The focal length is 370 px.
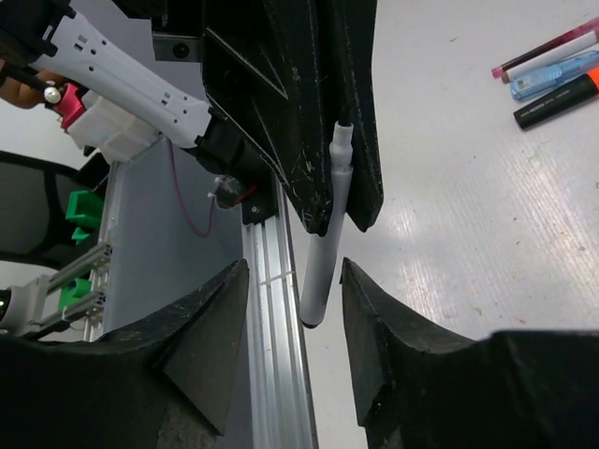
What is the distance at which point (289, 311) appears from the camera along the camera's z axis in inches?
19.87

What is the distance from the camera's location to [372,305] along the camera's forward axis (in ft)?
0.312

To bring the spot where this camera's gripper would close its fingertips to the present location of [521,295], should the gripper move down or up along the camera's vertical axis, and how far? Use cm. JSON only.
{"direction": "down", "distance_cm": 5.2}

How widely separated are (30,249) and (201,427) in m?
1.508

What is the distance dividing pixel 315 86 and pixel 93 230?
150.9 centimetres

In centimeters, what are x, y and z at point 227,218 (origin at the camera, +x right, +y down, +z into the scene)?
(-13.9, -0.7, 65.4)

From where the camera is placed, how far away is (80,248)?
112.0cm

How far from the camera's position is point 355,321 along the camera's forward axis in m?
0.098

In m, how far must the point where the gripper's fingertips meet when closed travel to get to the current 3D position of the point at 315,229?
0.044

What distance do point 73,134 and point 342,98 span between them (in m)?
0.980

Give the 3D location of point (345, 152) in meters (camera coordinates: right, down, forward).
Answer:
(0.011, -0.019, 0.100)

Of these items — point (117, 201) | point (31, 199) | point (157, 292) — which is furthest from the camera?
point (31, 199)

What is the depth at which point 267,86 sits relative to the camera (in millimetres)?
118

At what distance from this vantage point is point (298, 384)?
458 mm

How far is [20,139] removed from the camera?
5.381 feet

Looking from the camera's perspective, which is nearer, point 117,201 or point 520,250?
point 520,250

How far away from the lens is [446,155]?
17.67 inches

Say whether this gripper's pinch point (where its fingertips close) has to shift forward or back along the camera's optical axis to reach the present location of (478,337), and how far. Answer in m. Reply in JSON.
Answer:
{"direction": "forward", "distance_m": 0.212}

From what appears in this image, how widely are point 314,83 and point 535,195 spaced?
36.4cm

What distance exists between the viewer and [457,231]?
0.410 m

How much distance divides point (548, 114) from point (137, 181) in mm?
866

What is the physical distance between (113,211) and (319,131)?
97.4 centimetres

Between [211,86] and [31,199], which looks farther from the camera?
[31,199]

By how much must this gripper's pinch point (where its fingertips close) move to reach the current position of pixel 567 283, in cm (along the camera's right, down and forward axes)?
(24.5, 3.8, 18.4)

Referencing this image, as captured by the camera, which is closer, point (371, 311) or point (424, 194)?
point (371, 311)

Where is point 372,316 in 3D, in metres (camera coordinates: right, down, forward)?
(0.016, 0.022, 0.087)

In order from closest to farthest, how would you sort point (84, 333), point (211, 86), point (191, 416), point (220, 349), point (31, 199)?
point (191, 416) → point (220, 349) → point (211, 86) → point (84, 333) → point (31, 199)
